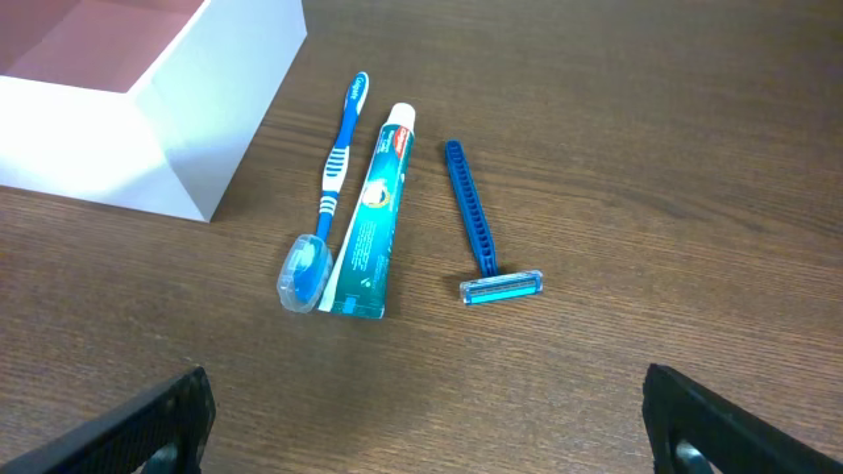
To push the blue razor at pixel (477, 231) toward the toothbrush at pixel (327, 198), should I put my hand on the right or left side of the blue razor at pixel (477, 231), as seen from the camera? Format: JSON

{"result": "right"}

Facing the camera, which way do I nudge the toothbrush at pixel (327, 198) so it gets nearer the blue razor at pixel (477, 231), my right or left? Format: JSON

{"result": "left"}

